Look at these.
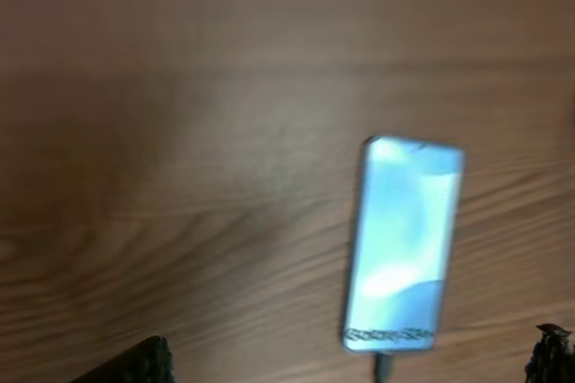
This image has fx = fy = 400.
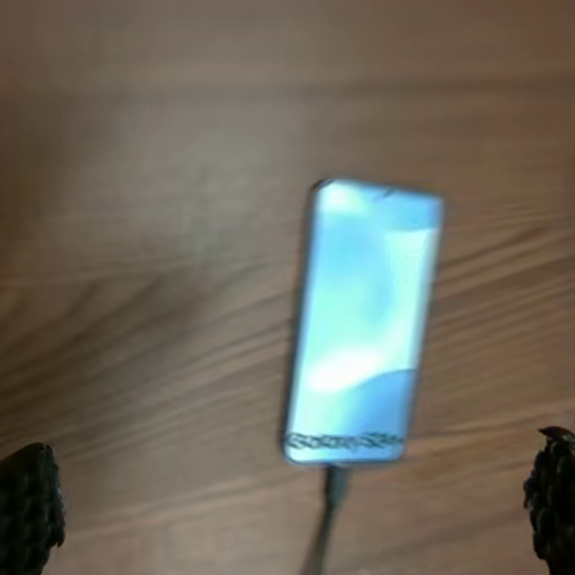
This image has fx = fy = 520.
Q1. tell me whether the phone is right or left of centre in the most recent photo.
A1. right

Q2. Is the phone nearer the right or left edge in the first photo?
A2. right

